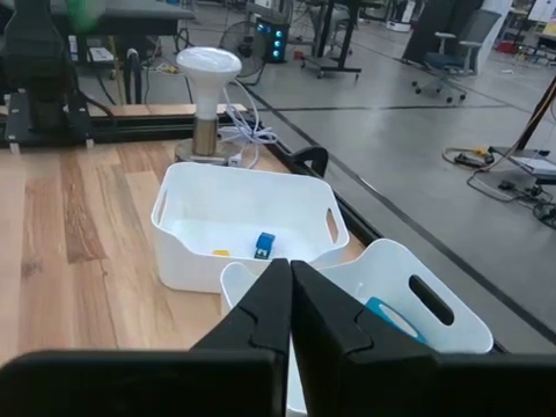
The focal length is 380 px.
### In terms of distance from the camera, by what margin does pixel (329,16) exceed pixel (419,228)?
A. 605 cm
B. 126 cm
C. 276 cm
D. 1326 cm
C. 276 cm

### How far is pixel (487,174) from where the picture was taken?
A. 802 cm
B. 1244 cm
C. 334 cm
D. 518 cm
C. 334 cm

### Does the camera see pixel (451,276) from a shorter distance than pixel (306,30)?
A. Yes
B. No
A. Yes

